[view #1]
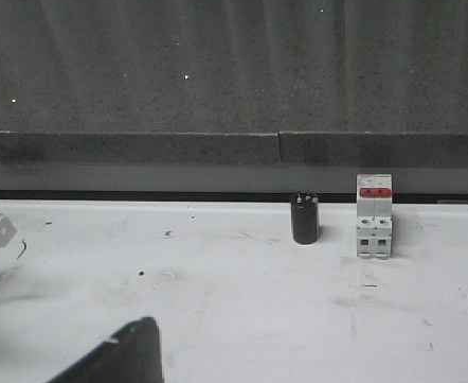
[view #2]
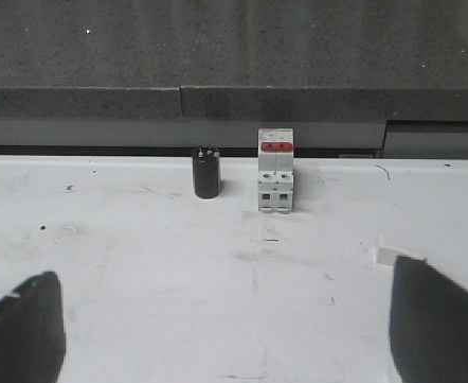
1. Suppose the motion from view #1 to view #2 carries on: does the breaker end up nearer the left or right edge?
left
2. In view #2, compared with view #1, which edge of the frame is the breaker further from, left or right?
right
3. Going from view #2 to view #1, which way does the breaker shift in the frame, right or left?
right
